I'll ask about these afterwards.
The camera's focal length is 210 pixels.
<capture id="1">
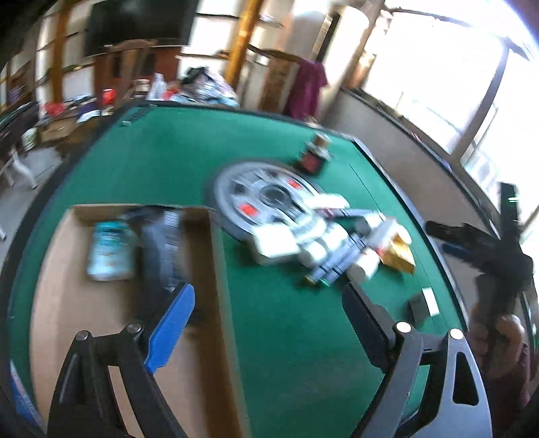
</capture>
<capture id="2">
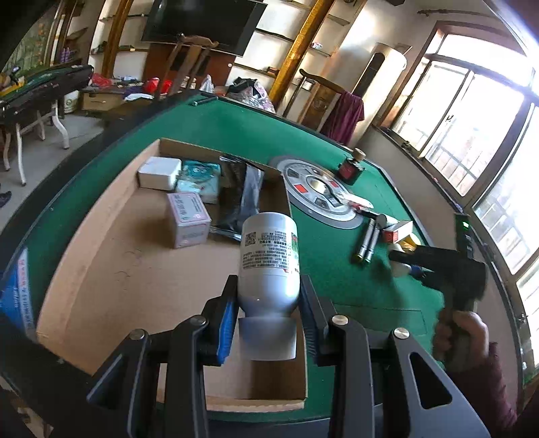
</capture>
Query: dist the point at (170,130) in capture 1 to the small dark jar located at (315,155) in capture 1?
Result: 13.0 in
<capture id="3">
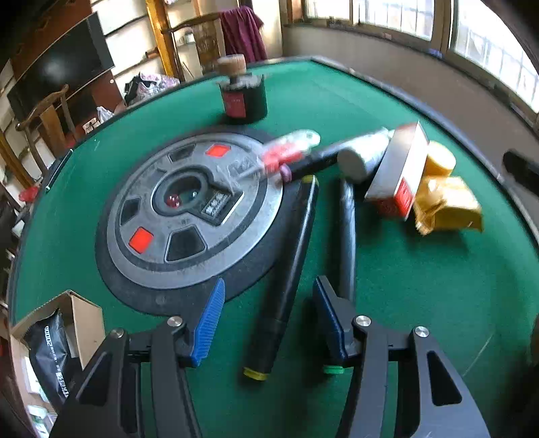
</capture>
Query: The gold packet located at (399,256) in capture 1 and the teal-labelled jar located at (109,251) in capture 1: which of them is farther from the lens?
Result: the gold packet
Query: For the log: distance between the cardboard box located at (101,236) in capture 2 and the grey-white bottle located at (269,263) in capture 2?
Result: 7.0 in
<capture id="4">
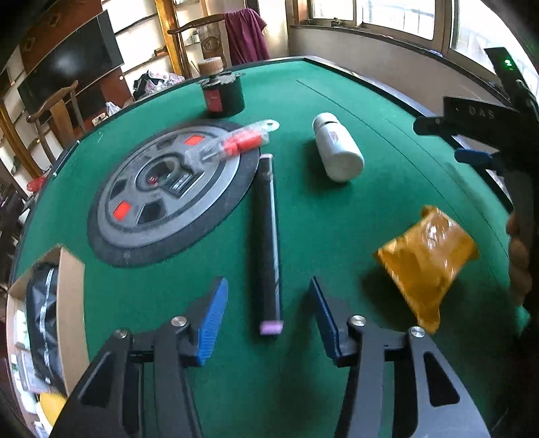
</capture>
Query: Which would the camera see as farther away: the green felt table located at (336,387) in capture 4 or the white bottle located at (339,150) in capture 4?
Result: the white bottle
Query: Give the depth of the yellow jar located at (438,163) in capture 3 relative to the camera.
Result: 5.5 in
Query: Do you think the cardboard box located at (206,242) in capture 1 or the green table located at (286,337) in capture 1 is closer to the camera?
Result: the green table
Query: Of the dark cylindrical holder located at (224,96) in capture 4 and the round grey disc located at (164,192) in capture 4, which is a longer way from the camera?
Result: the dark cylindrical holder
